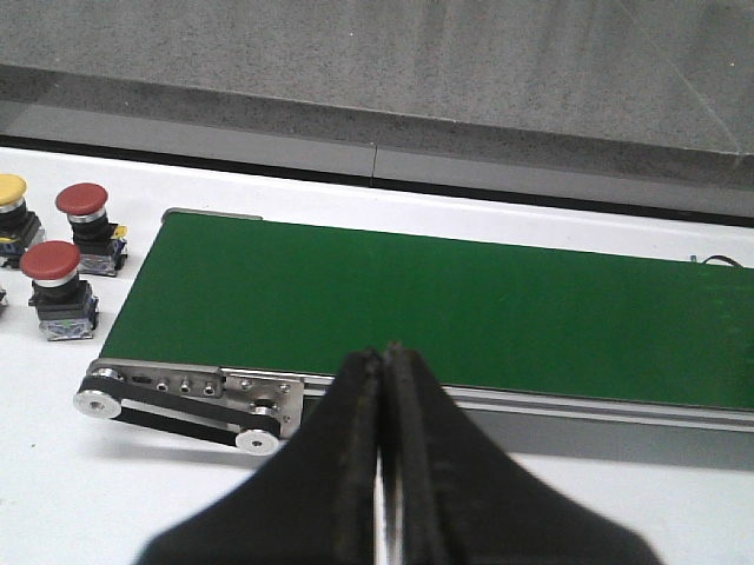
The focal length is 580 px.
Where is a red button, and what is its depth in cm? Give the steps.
Location: (83, 199)
Edge pixels: (57, 198), (106, 198)
Size in pixels = 106 - 57 = 49 px
Physical size ≈ 3.7 cm
Depth = focal length × physical size / size in pixels = 580 × 3.7 / 49 = 43.8 cm
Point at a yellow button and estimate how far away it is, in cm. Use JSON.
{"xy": [12, 183], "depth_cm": 46.5}
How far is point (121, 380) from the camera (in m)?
0.349
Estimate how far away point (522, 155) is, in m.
0.609
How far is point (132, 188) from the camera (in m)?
0.595
